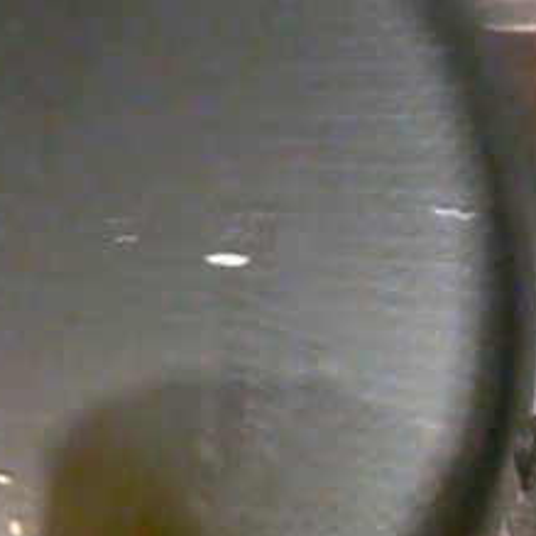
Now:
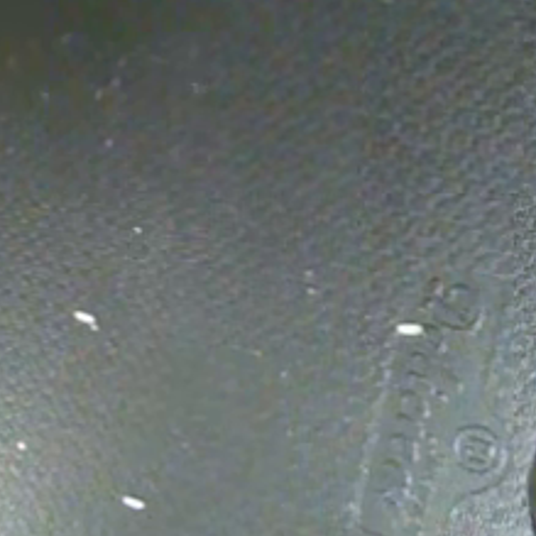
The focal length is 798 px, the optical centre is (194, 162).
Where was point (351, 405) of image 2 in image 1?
[183, 344]
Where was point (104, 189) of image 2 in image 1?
out of view
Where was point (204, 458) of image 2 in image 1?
[57, 422]
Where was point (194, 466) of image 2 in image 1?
[49, 431]
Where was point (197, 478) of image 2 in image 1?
[54, 443]
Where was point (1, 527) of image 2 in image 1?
out of view
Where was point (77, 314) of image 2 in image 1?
out of view
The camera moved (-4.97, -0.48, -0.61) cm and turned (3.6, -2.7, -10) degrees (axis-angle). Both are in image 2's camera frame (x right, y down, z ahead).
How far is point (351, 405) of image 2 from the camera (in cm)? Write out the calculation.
Match in image 1: (183, 344)
Lens distortion: small
With the camera's turn undone = (183, 344) rotated by (-3.6, 2.7, 10) degrees = (184, 396)
Parallax in x = 184 - 351 = -167 px
Pixels from centre = 184 - 194 = -10 px
Depth = (focal length * move right - pixels from centre * move ahead) / parallax = (798 * (-4.97) - (-10) * (-0.61)) / (-167) = (-3966.06 - 6.1) / (-167) = -3972.16 / (-167) = 23.8 cm
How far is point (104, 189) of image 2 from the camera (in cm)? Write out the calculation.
Match in image 1: out of view, so can't triangulate
Depth by eye ≈ 25.7 cm
